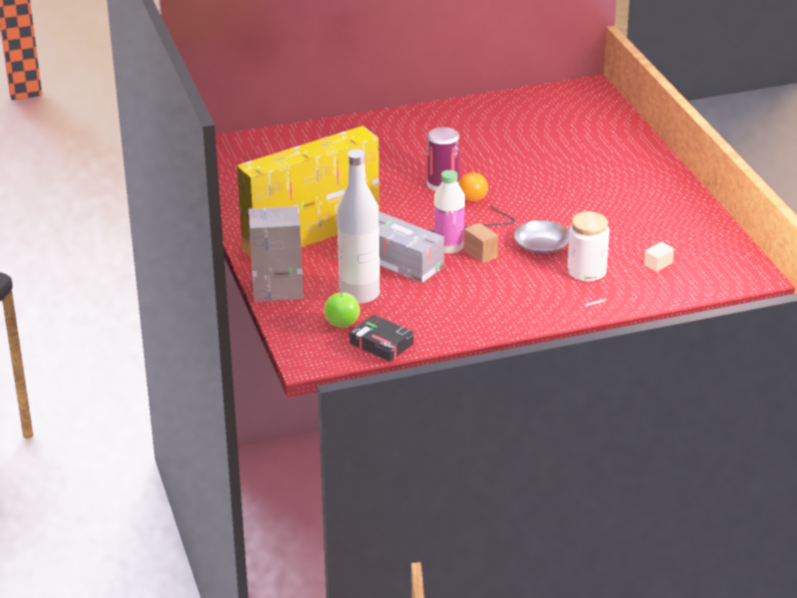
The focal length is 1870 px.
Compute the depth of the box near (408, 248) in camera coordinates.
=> 3.56m
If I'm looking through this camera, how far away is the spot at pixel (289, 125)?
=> 4.11m
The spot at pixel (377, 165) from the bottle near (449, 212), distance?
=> 0.19m
